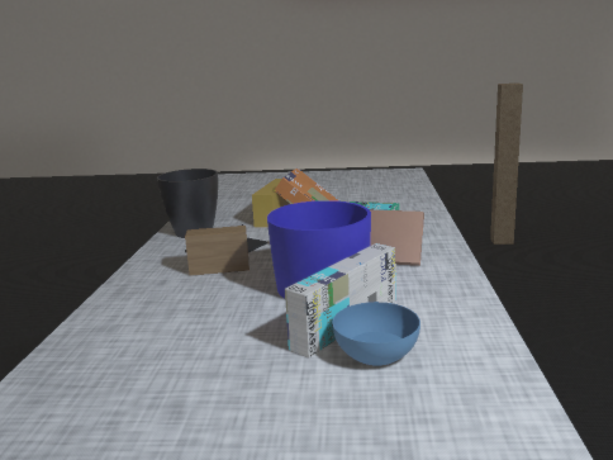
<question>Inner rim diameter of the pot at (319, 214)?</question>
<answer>0.117 m</answer>
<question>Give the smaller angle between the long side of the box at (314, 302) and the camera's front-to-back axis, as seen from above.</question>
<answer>42 degrees</answer>
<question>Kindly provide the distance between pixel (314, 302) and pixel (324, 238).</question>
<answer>0.104 m</answer>
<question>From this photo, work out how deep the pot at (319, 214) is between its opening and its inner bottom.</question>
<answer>0.092 m</answer>
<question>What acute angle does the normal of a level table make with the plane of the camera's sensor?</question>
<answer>18 degrees</answer>
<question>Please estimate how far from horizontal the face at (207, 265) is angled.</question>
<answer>90 degrees</answer>
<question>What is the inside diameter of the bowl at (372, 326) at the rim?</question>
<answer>0.082 m</answer>
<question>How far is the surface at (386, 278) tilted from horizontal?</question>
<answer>90 degrees</answer>
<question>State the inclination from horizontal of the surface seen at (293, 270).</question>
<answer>86 degrees</answer>
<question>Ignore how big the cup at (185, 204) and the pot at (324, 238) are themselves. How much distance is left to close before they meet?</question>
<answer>0.212 m</answer>
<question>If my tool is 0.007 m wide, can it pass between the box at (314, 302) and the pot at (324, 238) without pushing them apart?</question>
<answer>Yep</answer>
